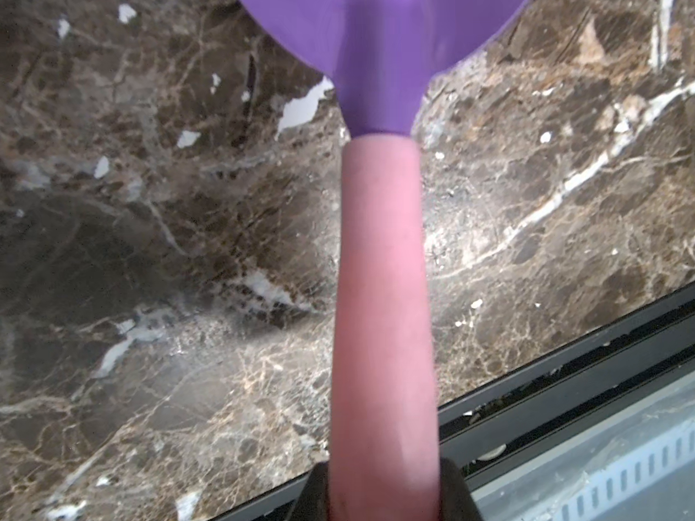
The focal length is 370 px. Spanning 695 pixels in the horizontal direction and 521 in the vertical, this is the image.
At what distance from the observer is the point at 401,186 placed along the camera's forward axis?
0.240 feet

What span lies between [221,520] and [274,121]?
0.512 ft

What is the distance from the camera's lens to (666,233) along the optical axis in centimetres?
17.7

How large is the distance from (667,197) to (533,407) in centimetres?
11.9

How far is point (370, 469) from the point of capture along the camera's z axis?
6.9cm

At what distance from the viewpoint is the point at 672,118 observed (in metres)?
0.160

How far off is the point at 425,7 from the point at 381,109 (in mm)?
25

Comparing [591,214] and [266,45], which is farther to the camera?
[591,214]

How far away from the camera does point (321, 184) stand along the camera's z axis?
13.4 cm

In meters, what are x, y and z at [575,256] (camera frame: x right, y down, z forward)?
(0.109, -0.002, 0.168)

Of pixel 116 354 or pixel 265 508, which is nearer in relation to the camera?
pixel 116 354

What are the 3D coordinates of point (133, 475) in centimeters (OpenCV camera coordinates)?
(-8.2, 7.8, 14.8)

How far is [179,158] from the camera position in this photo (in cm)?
12.3

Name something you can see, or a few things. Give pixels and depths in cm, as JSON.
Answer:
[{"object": "hand trowel", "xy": [383, 318], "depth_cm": 7.0}]

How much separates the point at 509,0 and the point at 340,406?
85 mm

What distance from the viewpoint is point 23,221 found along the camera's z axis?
0.390ft

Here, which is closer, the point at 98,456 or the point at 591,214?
the point at 98,456

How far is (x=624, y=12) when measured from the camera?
0.142 metres
